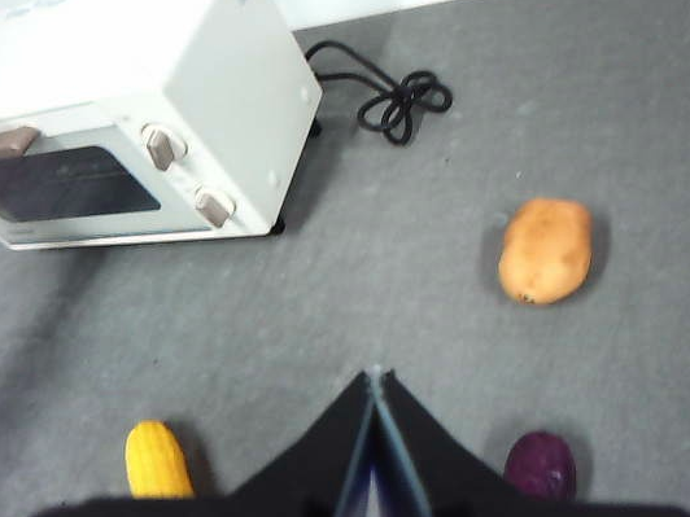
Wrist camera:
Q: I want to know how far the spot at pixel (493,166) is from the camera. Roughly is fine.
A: 552 millimeters.
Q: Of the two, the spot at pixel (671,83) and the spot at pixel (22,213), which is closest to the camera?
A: The spot at pixel (671,83).
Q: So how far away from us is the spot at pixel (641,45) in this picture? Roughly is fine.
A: 569 millimeters.
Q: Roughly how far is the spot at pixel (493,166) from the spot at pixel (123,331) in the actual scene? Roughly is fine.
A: 406 millimeters.
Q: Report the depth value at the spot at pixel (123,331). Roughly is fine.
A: 613 millimeters.
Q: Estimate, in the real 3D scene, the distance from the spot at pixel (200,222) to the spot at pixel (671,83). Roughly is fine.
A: 461 millimeters.
